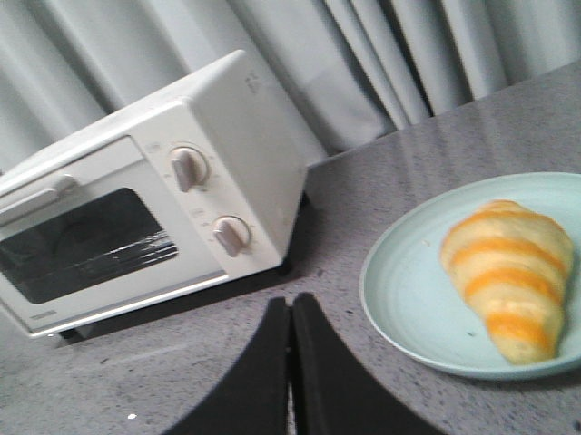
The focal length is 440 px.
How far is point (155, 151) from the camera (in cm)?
39.2
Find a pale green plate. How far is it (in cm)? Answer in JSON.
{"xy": [408, 299], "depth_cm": 34.6}
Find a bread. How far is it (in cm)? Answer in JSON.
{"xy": [508, 271], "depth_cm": 27.4}
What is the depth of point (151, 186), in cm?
41.5
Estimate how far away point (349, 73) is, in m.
0.649
